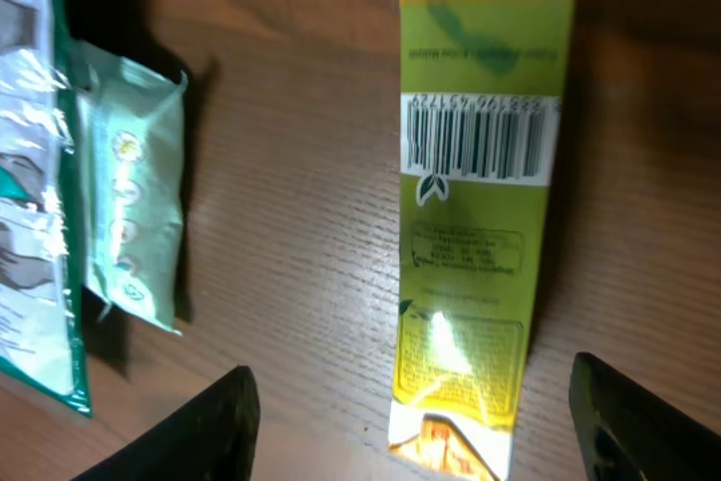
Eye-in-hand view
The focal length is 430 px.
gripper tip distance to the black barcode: 0.071m
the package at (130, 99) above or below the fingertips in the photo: Above
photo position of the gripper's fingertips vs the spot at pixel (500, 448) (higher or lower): Higher
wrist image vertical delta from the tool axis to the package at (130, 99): Up by 0.050m
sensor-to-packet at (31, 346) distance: 0.223m
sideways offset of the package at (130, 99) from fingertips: Left by 0.110m
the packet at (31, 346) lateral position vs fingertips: Left by 0.194m
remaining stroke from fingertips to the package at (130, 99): 0.106m
